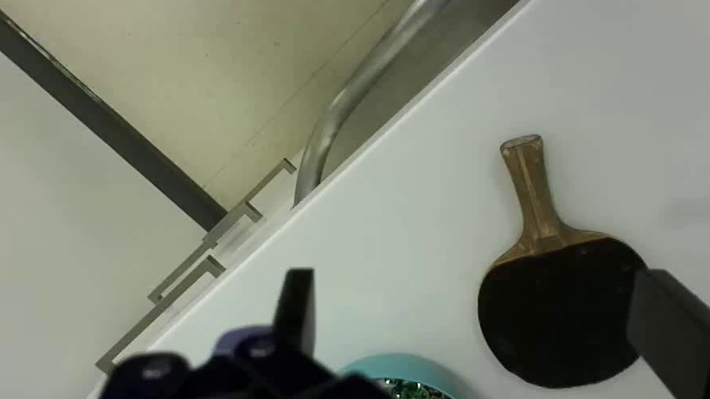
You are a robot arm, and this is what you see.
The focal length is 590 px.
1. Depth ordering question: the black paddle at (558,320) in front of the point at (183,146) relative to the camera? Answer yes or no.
Yes
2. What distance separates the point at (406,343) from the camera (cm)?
About 55.1 centimeters
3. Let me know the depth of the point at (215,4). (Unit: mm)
About 1380 millimeters
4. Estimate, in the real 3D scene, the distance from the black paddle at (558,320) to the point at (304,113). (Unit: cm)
About 102.1 centimeters
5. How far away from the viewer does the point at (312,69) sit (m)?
About 1.402 meters
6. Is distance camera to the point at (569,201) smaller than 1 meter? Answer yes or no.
Yes
